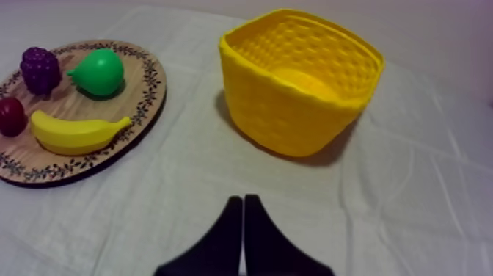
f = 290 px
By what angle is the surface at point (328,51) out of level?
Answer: 83°
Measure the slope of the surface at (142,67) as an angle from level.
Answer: 8°
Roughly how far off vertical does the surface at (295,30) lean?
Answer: 6°
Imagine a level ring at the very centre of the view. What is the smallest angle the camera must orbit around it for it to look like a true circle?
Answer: 43°
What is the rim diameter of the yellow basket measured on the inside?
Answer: 8.2 inches
